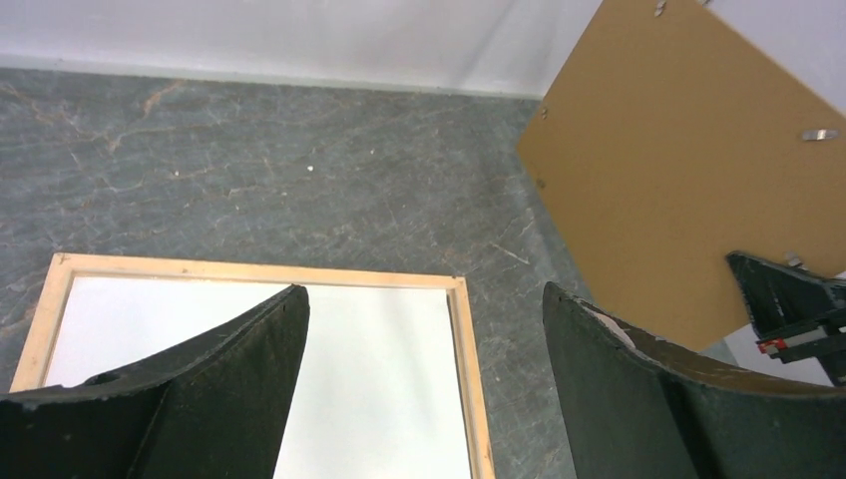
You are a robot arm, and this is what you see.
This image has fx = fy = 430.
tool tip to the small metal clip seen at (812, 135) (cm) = 37.7
